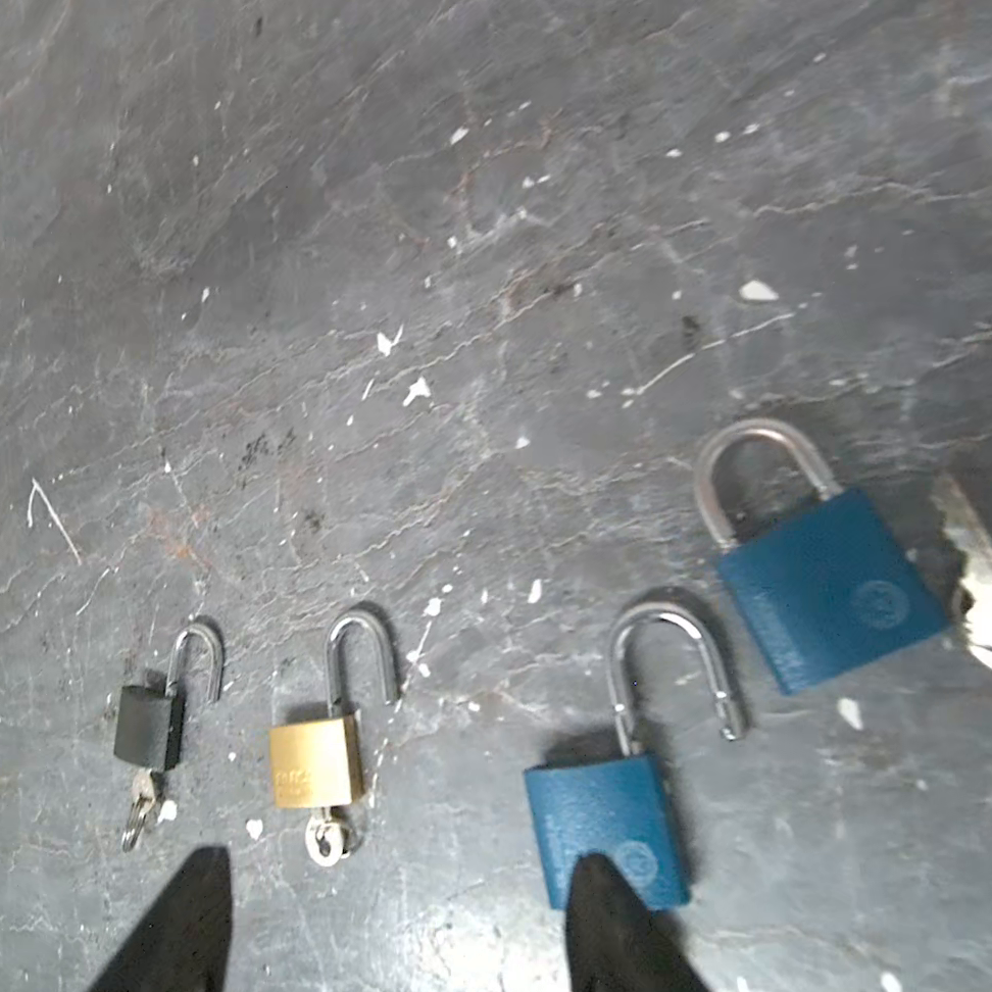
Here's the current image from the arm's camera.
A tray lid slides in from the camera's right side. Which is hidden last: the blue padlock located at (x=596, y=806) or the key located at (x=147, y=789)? the key
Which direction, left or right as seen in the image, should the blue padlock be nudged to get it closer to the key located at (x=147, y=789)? left
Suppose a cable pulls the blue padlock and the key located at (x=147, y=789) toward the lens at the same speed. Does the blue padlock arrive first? yes
